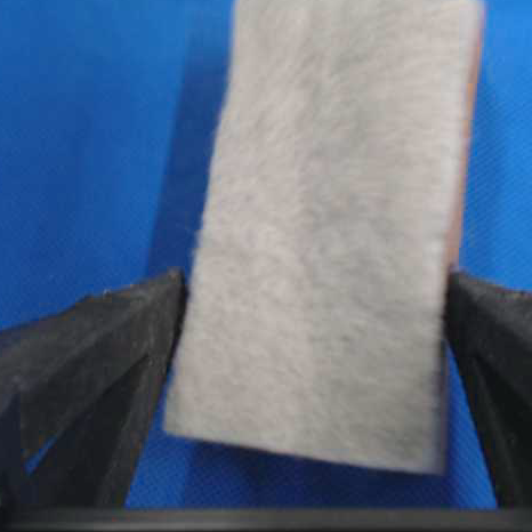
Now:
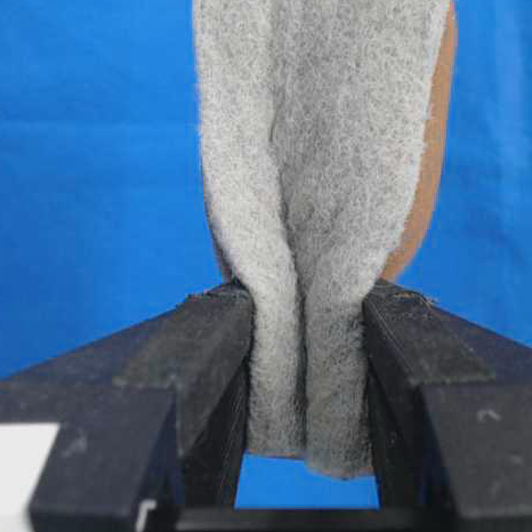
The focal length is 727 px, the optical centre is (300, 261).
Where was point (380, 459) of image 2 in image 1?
on the gripper
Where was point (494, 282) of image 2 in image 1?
out of view
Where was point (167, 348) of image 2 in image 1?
on the gripper
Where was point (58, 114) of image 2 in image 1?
out of view
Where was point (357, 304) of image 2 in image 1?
moved
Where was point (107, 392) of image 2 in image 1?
on the gripper
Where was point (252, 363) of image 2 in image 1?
moved
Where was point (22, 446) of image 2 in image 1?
moved
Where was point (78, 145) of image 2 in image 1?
out of view
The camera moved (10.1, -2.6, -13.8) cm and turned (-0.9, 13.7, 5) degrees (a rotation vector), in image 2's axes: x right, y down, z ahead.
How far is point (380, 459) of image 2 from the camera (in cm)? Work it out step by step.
Same point in image 1: it moves with the camera, so can't triangulate
Depth by eye ≈ 12.9 cm
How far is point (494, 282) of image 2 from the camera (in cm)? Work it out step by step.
Same point in image 1: out of view, so can't triangulate
Depth by eye ≈ 30.1 cm
